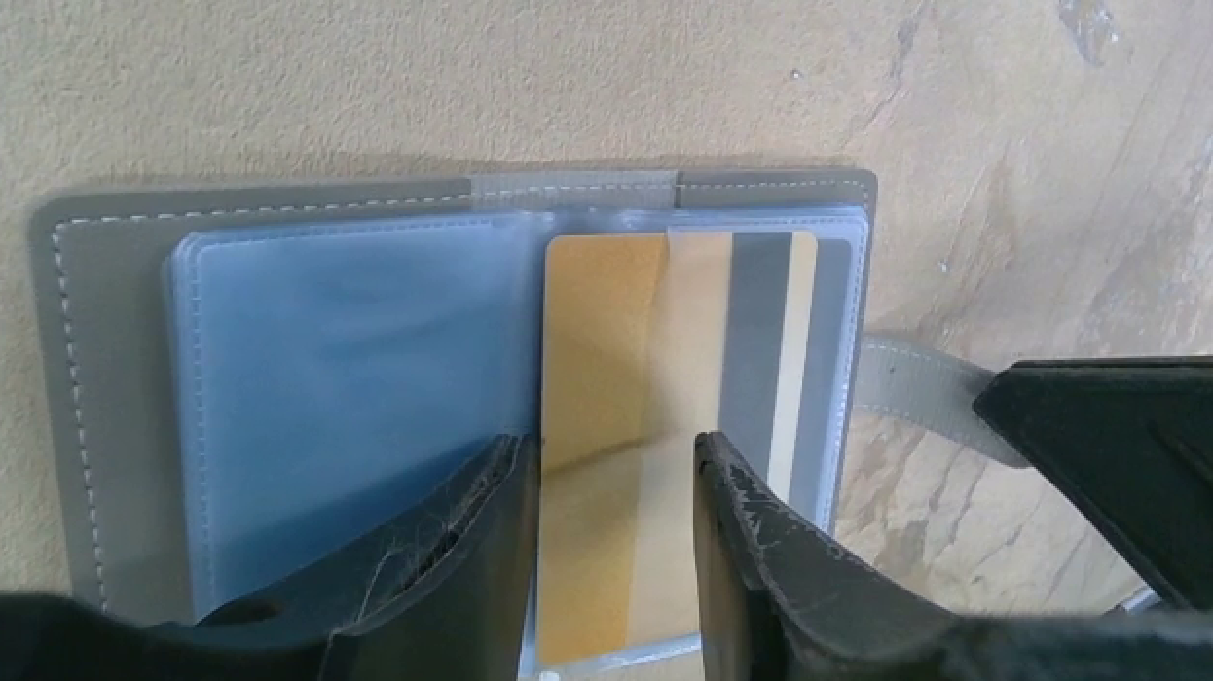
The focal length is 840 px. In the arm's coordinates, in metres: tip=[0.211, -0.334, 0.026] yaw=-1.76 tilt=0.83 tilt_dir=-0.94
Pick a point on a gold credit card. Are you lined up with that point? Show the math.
Gold credit card: at (608, 323)
Where the gripper would land, going straight down: (595, 441)
Error right in the picture ≈ 0.003 m
Error up in the picture ≈ 0.022 m
Picture right, in the arm's axes = (cos(yaw), sin(yaw)) = (cos(-1.76), sin(-1.76)) = (-0.188, -0.982)
Picture up, in the arm's axes = (-sin(yaw), cos(yaw)) = (0.982, -0.188)
Move = error right × picture right + error up × picture up = 0.003 × (-0.188, -0.982) + 0.022 × (0.982, -0.188) = (0.021, -0.007) m
Goal = tip + move = (0.211, -0.334) + (0.021, -0.007) = (0.232, -0.341) m
Length of the move = √(0.021² + (-0.007)²) = 0.022 m
Lined up (within 0.02 m)? 0.022 ≥ 0.02, so no
